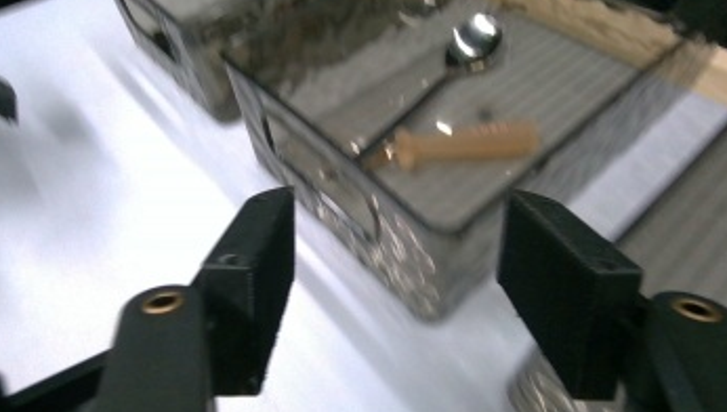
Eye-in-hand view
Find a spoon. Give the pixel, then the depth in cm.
(471, 38), 30.8 centimetres

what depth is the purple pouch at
Purple pouch not visible.

